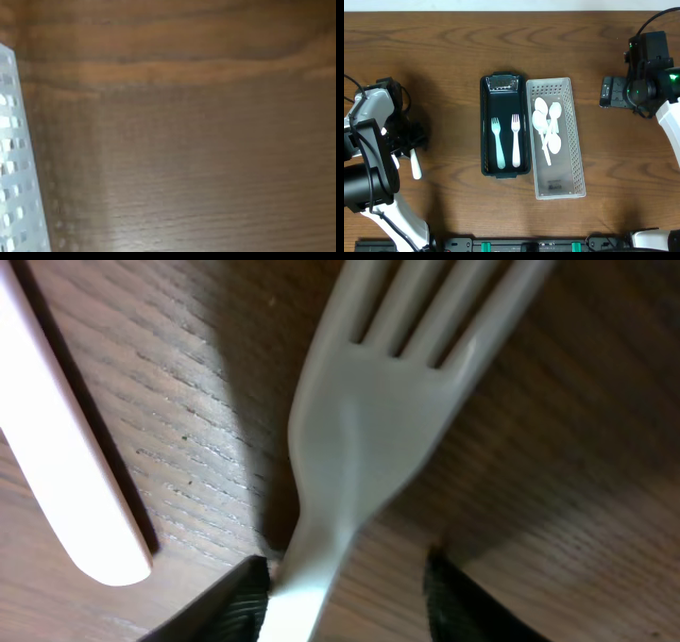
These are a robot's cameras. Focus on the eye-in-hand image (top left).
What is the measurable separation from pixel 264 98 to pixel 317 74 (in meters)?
0.039

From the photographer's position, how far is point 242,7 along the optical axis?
0.936 ft

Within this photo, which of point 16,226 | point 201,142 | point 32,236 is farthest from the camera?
point 201,142

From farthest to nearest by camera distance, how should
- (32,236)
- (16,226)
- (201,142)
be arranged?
(201,142) → (32,236) → (16,226)

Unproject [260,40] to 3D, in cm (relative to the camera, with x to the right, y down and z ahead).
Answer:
(6.2, -5.7, 28.4)

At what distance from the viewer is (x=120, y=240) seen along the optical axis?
0.960ft

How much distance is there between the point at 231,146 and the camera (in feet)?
0.939

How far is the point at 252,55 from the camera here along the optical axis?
0.285 metres

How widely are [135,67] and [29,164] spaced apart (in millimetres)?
95

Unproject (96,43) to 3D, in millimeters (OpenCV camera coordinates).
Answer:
(-47, -54, 293)

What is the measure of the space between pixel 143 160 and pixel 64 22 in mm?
106

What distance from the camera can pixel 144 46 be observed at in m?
0.291

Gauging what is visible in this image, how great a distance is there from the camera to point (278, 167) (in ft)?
0.930

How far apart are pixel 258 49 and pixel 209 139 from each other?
6.9 centimetres

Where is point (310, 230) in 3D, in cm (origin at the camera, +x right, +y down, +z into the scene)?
(9.8, 7.2, 28.2)

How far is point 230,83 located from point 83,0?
0.112m

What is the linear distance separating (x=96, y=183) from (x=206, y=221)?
0.261 ft

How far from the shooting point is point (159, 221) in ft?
0.952

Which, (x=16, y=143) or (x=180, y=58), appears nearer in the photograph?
(x=16, y=143)

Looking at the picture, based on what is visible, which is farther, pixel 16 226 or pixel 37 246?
pixel 37 246

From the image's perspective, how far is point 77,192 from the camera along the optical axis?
295 mm

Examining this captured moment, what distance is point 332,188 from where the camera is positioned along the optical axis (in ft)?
0.921
